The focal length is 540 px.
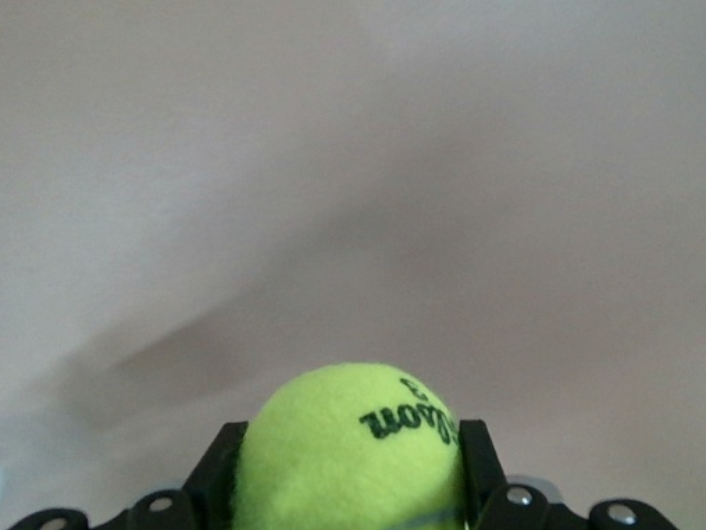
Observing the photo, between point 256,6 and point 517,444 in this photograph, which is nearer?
point 256,6

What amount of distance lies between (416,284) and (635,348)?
201mm

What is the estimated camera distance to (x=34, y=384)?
613 mm

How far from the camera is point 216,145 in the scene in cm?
45.7

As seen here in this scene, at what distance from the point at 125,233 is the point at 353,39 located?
276 mm

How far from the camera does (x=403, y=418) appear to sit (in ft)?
0.441

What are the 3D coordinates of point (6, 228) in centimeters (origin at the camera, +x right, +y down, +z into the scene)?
(-33.2, -3.5, 53.4)

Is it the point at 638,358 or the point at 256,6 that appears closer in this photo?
the point at 256,6

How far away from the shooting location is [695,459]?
19.34 inches

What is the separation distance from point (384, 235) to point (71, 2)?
31.1 centimetres

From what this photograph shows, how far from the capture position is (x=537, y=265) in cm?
44.4

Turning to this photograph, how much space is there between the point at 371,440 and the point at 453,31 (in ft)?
1.114

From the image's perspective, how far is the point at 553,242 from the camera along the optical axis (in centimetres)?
43.3

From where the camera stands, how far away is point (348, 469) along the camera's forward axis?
0.403 feet

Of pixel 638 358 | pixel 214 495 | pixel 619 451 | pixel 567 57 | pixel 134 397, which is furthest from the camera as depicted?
pixel 134 397

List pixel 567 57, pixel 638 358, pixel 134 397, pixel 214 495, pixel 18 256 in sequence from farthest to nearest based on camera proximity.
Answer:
pixel 134 397
pixel 18 256
pixel 638 358
pixel 567 57
pixel 214 495

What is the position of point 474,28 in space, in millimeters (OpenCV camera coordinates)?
(88, -172, 380)

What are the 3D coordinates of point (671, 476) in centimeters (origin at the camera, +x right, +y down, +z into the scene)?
(31.0, 20.6, 50.5)

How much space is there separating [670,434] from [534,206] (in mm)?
263

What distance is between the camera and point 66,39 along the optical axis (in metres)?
0.446

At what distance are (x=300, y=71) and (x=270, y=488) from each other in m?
0.356

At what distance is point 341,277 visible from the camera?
1.593 ft

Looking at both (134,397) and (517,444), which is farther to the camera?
(134,397)
